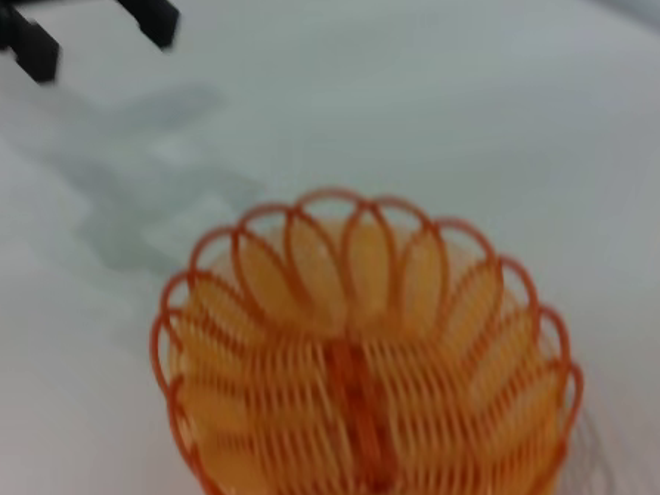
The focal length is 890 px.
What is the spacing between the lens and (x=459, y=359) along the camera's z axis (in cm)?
35.0

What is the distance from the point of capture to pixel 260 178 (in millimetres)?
505

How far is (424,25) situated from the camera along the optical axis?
67.6 cm

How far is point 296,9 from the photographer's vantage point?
71.5cm

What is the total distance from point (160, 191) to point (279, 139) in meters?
0.084

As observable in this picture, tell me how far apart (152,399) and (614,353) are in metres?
0.192

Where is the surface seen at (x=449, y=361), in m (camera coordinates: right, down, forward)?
(0.047, 0.045, 0.352)

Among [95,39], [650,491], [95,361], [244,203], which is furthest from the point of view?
[95,39]

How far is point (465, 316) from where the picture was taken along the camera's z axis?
1.183 feet

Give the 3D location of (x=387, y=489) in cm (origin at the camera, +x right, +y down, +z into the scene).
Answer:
(2.0, 8.3, 30.8)

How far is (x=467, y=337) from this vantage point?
1.166ft

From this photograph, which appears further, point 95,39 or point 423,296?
point 95,39

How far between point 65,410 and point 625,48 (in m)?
0.454

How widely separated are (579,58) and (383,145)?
176 millimetres

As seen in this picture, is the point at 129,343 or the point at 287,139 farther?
the point at 287,139

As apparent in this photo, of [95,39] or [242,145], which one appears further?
[95,39]

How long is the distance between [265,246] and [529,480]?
138 millimetres

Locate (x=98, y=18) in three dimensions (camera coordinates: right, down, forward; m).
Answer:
(-0.186, -0.184, 0.719)

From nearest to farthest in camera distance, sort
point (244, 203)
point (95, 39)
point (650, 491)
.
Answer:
point (650, 491), point (244, 203), point (95, 39)

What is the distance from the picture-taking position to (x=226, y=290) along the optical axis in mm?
359

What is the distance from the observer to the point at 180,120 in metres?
0.566

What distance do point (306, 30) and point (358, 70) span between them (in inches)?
3.30

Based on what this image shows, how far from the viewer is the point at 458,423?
1.079 feet
